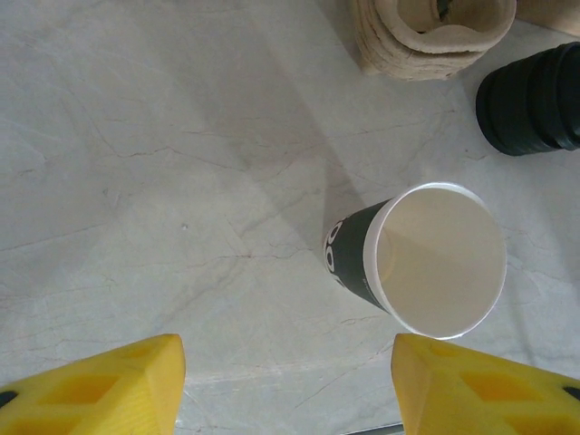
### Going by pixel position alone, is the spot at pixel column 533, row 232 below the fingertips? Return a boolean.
False.

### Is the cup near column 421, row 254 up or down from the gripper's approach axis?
Down.

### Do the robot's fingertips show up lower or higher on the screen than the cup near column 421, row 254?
Lower.

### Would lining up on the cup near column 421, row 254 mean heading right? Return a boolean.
True

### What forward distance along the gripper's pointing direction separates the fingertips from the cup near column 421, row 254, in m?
Roughly 0.164 m.

